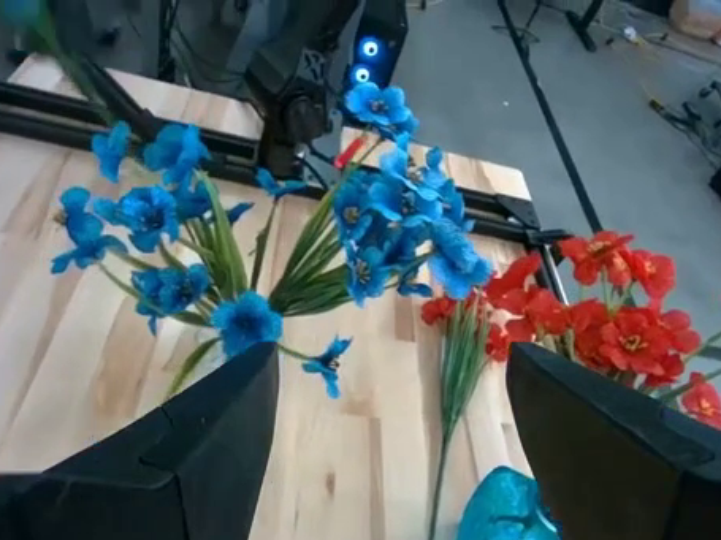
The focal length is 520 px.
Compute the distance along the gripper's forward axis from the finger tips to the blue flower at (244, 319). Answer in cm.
14.1
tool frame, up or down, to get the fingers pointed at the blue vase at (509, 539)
down
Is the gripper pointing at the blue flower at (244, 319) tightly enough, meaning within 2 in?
no
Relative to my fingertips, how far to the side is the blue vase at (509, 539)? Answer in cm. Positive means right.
9.8
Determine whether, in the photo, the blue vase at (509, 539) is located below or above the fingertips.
below
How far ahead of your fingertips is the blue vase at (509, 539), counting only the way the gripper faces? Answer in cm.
18.5
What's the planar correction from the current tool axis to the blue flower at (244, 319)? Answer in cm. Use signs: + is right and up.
(-6.8, -5.4)
